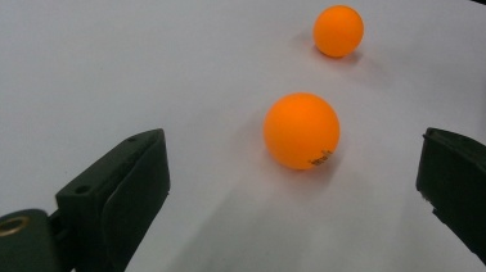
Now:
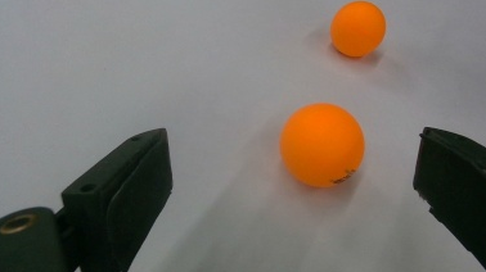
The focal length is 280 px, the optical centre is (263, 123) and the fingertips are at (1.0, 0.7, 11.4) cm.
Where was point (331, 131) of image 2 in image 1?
[309, 117]
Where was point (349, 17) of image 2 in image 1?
[329, 20]
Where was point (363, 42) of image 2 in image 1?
[343, 43]
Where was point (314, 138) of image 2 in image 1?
[293, 122]
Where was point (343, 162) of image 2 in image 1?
[320, 144]
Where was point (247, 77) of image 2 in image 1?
[235, 76]
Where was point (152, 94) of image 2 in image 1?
[147, 93]
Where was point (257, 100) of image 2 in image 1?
[245, 96]
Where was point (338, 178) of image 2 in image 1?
[316, 159]
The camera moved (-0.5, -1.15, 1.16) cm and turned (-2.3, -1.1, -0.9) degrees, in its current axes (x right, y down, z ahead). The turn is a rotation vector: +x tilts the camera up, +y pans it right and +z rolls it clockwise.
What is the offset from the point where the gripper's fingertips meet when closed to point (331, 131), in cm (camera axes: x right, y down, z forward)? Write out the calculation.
In image 1: (309, 117)
Lens distortion: small
Corrected for the turn = (309, 117) rotated by (2.3, 1.1, 0.9) degrees = (315, 106)
Shift in y = 106 − 131 = -25 px
Pixels from centre = 106 − 123 = -17 px
Depth = (focal length × move down − pixels from centre × move ahead) ÷ shift = (280 × (-1.15) − (-17) × 1.16) ÷ (-25) = (-322 − (-19.72)) ÷ (-25) = -302.28 ÷ (-25) = 12.1 cm
Right of the camera = (x − centre x) × depth ÷ focal length = (331 − 263) × 12.1 ÷ 280 = 2.9 cm
Down from the camera = (y − centre y) × depth ÷ focal length = (131 − 123) × 12.1 ÷ 280 = 0.3 cm
Offset = (right, down, depth) − fingertips = (2.9, 0.3, 12.1) − (1.0, 0.7, 11.4) = (1.9, -0.4, 0.7) cm
Between the fingers? maybe
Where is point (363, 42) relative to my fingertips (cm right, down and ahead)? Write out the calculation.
In image 1: (343, 43)
Lens distortion: small
Corrected for the turn = (343, 43) rotated by (2.3, 1.1, 0.9) degrees = (351, 32)
Shift in x = 351 − 363 = -12 px
Pixels from centre = 351 − 263 = 88 px
Depth = (focal length × move right − pixels from centre × move ahead) ÷ shift = (280 × (-0.5) − 88 × 1.16) ÷ (-12) = (-140 − 102.08) ÷ (-12) = -242.08 ÷ (-12) = 20.2 cm
Right of the camera = (x − centre x) × depth ÷ focal length = (363 − 263) × 20.2 ÷ 280 = 7.2 cm
Down from the camera = (y − centre y) × depth ÷ focal length = (42 − 123) × 20.2 ÷ 280 = -5.8 cm
Offset = (right, down, depth) − fingertips = (7.2, -5.8, 20.2) − (1.0, 0.7, 11.4) = (6.2, -6.5, 8.8) cm
Between the fingers? no
